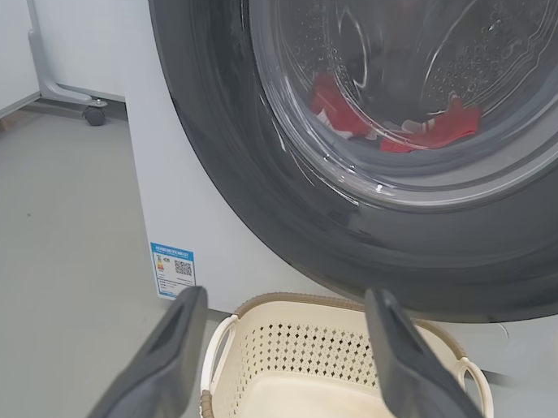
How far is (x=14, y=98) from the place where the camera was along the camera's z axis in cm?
103.1

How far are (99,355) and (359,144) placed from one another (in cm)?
44.1

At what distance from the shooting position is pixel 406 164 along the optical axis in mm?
407

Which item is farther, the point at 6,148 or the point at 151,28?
the point at 6,148

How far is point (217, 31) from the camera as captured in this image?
370mm

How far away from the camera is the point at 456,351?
42.4 cm

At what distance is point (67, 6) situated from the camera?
3.265ft

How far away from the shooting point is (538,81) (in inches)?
14.36

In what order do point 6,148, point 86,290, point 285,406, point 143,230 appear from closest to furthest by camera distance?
1. point 285,406
2. point 86,290
3. point 143,230
4. point 6,148

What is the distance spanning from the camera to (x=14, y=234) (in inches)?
28.47

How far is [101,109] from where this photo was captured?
1.129 meters

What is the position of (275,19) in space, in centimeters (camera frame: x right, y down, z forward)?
(-0.2, -17.6, 39.2)

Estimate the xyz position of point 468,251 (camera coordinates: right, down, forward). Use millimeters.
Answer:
(179, 40, 364)

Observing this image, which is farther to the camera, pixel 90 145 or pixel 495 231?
pixel 90 145

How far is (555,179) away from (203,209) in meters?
0.361

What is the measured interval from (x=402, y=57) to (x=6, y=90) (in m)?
0.990

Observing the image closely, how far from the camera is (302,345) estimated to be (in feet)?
1.595

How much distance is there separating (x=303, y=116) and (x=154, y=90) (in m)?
0.149

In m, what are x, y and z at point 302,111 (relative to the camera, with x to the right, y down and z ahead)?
(0.025, -0.098, 0.420)

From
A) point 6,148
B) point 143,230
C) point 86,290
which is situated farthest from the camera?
point 6,148

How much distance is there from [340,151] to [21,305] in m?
0.528

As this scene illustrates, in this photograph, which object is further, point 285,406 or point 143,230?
point 143,230

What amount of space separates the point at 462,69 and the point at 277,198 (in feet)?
0.722
